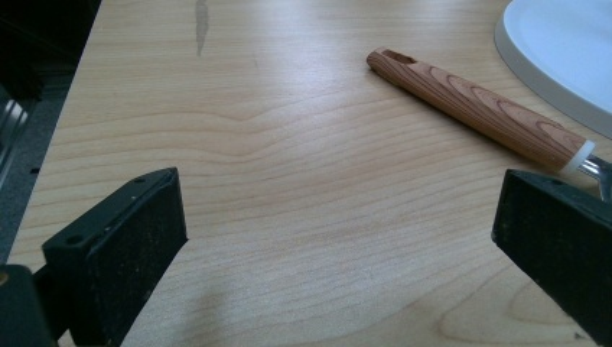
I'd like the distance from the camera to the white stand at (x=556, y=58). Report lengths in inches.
7.9 in.

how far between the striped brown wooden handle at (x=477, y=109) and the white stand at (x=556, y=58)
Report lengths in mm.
97 mm.

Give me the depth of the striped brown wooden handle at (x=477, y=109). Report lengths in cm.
15.8 cm.

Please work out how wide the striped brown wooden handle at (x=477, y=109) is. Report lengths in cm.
1.9 cm.

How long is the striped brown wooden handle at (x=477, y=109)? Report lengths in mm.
119 mm.

